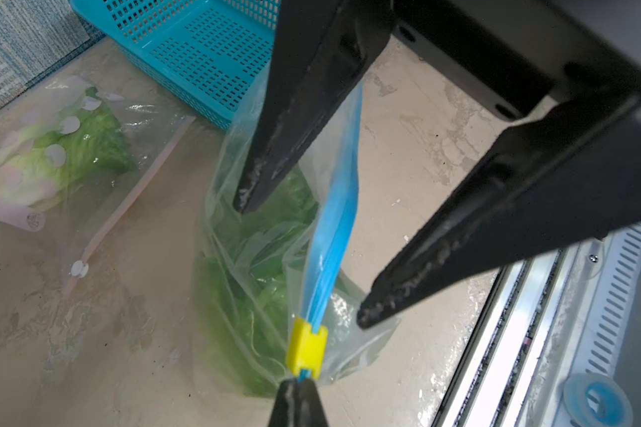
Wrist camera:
1. Where does the bag at (x=73, y=161) sit laterally compared with the fingertips?
10.3 in left
2. how much further forward from the jaw tips to the bag at (x=73, y=161)
12.1 in
